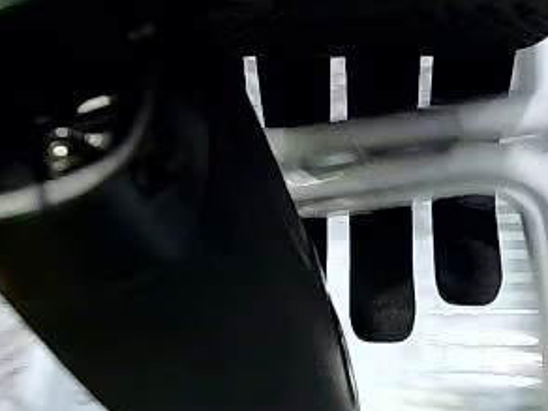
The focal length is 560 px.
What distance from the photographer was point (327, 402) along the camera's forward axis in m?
0.090

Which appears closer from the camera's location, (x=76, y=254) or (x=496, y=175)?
(x=76, y=254)

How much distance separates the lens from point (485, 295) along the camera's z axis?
0.123 m

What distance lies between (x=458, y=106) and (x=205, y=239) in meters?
0.056

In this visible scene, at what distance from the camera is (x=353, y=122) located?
10.0 cm

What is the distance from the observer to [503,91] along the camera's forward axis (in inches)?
3.88

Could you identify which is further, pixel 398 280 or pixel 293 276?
pixel 398 280

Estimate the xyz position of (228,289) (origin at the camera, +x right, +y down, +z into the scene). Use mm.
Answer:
(-5, 10, 68)

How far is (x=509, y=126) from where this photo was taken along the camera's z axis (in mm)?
98

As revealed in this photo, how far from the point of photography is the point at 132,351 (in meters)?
0.070

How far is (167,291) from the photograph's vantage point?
0.065 metres

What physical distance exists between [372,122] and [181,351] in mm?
51

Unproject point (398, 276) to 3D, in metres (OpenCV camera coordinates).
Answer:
(0.027, 0.015, 0.120)

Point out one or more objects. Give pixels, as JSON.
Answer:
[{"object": "basket handle", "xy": [400, 145]}]

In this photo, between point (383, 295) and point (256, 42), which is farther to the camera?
point (383, 295)

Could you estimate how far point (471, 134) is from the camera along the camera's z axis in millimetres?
98
